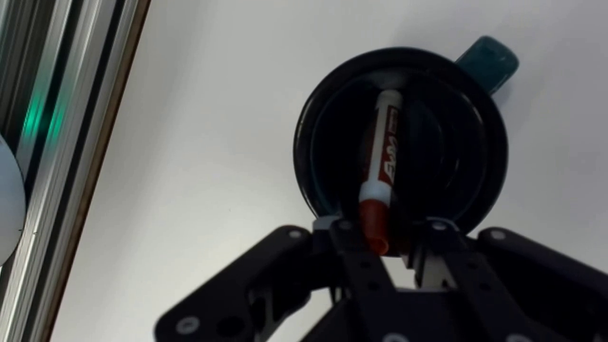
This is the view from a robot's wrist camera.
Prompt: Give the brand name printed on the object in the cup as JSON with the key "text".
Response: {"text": "EXPO"}

Prompt: What's the z-distance of the point at [588, 233] from the camera? Roughly is fine.
Response: Looks like 24 cm.

Prompt: For the marker at [383, 147] and the point at [120, 232], which is farther from the camera?
Response: The farther one is the point at [120, 232].

Prompt: The point at [99, 176] is how far from the camera? Roughly is fine.
Response: Its depth is about 32 cm.

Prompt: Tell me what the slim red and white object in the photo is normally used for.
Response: It is normally used for writing on whiteboards.

Prompt: i need the depth for the point at [241, 279]
Roughly is fine.
Response: Looks like 10 cm.

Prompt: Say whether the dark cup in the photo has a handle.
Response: Yes, the cup has a handle.

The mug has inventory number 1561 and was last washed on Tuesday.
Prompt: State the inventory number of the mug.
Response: 1561

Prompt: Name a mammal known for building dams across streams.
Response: The beaver

